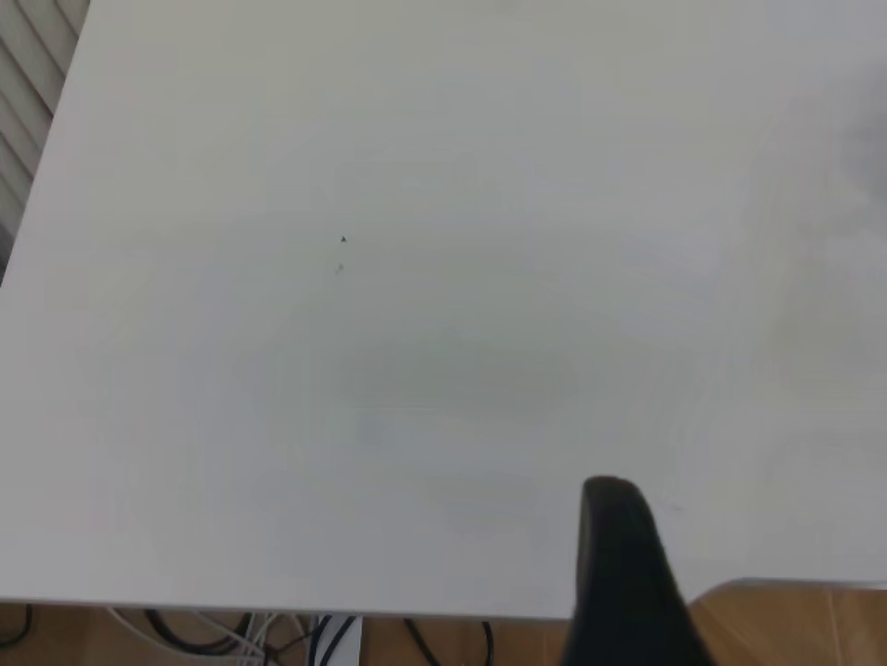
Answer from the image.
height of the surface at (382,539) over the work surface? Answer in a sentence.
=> Its height is 0.000 m.
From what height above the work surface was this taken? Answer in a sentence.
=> The camera is at 0.472 m.
